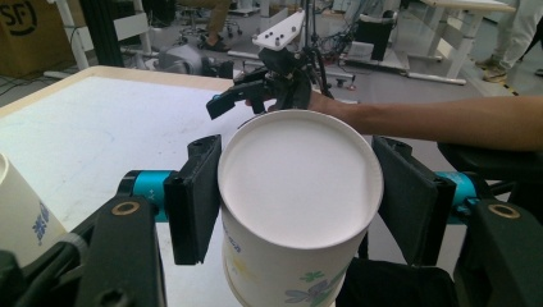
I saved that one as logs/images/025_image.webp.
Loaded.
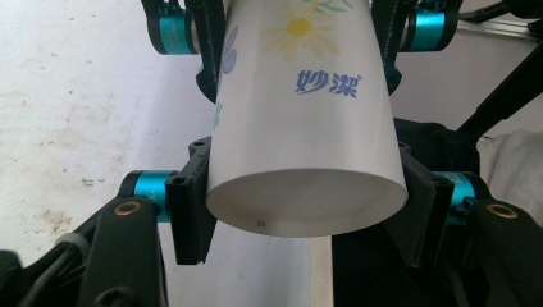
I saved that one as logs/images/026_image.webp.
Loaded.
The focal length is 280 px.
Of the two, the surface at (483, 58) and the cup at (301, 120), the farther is the surface at (483, 58).
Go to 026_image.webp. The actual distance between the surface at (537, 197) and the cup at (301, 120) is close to 34.9 centimeters.
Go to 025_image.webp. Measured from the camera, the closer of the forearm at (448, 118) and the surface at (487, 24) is the forearm at (448, 118).
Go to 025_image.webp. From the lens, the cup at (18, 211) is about 8.5 centimeters away.
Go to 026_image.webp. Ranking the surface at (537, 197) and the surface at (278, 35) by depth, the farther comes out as the surface at (537, 197).
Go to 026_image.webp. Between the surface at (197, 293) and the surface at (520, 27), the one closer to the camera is the surface at (197, 293).
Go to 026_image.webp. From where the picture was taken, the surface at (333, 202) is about 7.8 centimeters away.
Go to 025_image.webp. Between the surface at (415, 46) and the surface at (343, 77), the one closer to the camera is the surface at (343, 77).
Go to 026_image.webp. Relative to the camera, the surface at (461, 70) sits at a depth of 100.9 centimeters.
